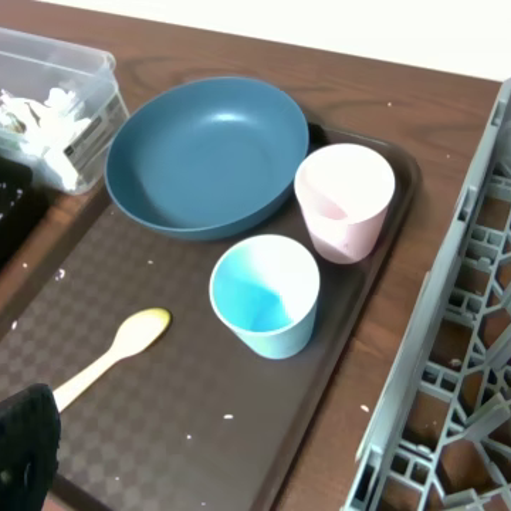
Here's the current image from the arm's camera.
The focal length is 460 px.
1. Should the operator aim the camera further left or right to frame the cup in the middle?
right
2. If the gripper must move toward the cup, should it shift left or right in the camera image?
right
